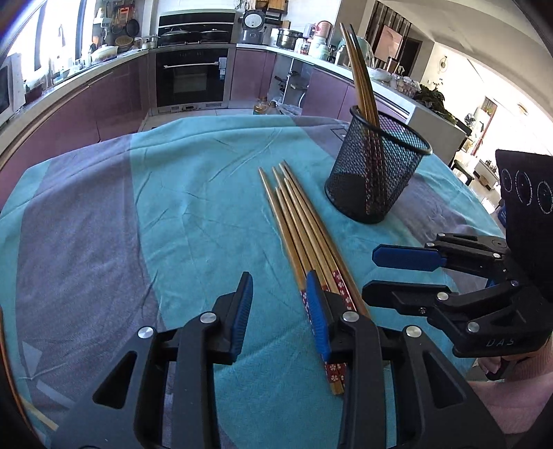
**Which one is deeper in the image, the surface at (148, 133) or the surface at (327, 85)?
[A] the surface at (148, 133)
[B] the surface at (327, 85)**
[B]

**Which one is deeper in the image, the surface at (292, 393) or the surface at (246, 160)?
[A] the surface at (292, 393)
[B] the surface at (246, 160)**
[B]

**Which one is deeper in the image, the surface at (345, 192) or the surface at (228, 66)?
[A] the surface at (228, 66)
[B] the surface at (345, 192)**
[A]

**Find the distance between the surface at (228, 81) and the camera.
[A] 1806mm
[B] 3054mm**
[A]

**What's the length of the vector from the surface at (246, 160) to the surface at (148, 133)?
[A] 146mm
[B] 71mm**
[A]

